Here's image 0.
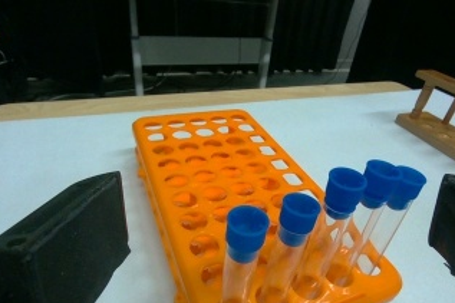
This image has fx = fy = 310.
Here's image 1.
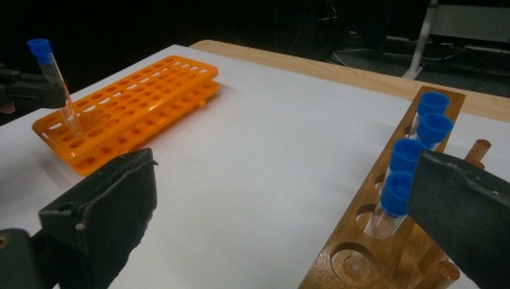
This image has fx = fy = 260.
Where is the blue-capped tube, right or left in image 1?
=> Left.
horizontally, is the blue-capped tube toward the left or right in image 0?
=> Right.
